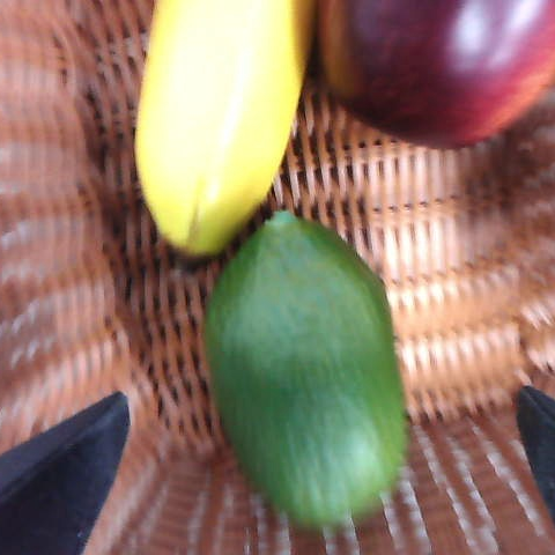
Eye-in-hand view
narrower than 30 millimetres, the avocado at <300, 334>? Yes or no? No.
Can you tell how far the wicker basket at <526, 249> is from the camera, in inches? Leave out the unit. 6.8
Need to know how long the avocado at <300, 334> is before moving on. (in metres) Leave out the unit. 0.083
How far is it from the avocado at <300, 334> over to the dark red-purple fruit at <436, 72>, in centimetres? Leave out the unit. 6.9
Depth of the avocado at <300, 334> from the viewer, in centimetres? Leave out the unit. 12.6
